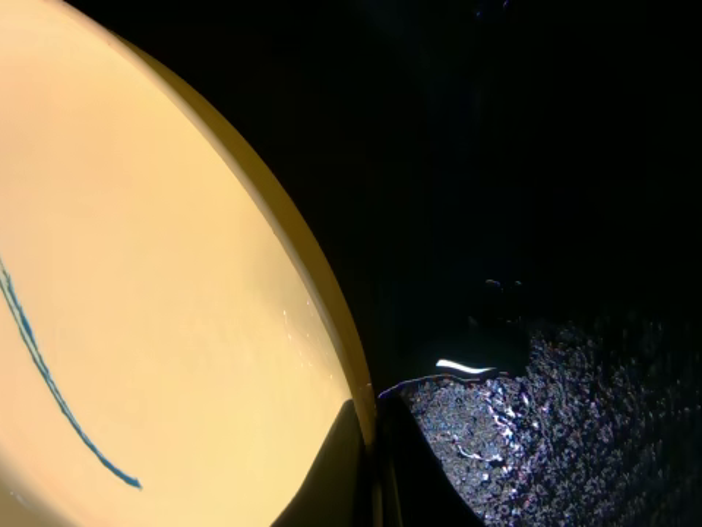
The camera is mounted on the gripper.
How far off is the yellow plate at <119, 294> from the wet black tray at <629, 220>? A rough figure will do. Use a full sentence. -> The vector from the wet black tray at <629, 220> to the yellow plate at <119, 294> has a length of 13 centimetres.
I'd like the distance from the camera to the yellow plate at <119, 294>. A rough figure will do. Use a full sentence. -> The photo places the yellow plate at <119, 294> at a depth of 14 centimetres.
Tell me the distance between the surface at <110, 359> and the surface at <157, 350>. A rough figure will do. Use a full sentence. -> From the surface at <110, 359> to the surface at <157, 350> it is 2 centimetres.
